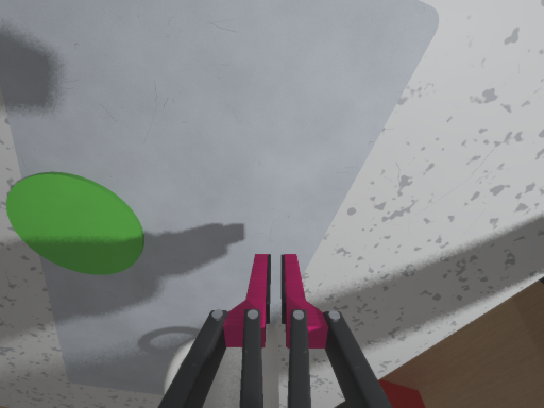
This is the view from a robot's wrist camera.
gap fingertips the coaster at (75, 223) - 16.1 cm.
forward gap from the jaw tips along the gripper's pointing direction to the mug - 0.7 cm.
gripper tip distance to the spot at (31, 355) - 36.5 cm.
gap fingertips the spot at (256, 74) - 10.9 cm.
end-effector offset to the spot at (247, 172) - Left by 2.0 cm, up by 3.8 cm and forward by 5.0 cm.
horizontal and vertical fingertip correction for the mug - Left by 3.8 cm and down by 13.0 cm.
